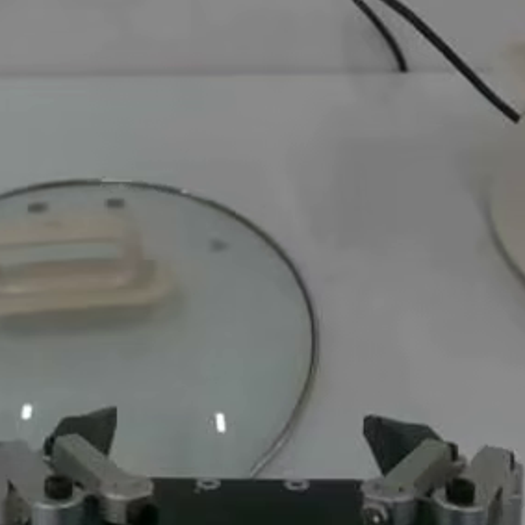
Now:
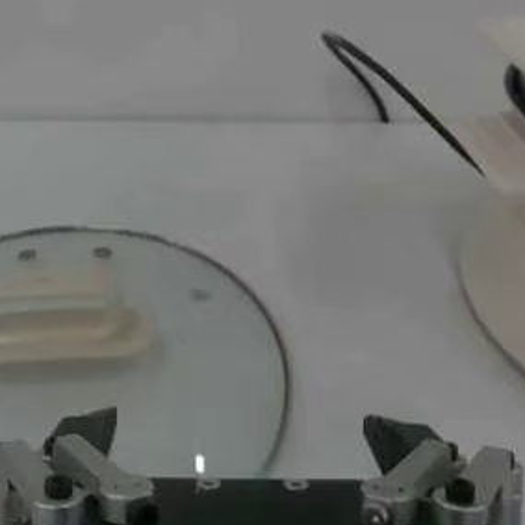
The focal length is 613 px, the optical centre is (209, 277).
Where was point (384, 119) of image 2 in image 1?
[403, 69]
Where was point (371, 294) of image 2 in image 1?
[397, 241]
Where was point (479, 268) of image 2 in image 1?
[512, 210]
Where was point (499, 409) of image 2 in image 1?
out of view
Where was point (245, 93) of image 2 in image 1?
[258, 43]
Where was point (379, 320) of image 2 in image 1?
[406, 267]
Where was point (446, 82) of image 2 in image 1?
[467, 26]
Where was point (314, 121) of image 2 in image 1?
[329, 71]
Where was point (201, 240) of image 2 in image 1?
[217, 191]
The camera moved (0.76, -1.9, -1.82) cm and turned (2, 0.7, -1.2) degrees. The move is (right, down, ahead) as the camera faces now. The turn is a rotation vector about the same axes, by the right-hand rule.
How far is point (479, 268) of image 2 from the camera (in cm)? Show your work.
Same point in image 1: (512, 210)
Lens distortion: small
Without the rotation = (512, 210) rotated by (-2, -0.7, 1.2) degrees = (503, 238)
Disparity in y = 238 − 268 = -30 px
Pixels from centre = 238 − 277 = -39 px
Depth = (focal length × move down − pixels from centre × move ahead) ÷ disparity = (613 × (-1.9) − (-39) × (-1.82)) ÷ (-30) = (-1164.7 − 70.98) ÷ (-30) = -1235.68 ÷ (-30) = 41.2 cm
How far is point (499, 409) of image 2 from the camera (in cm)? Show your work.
Same point in image 1: out of view, so can't triangulate
Depth by eye ≈ 36.7 cm
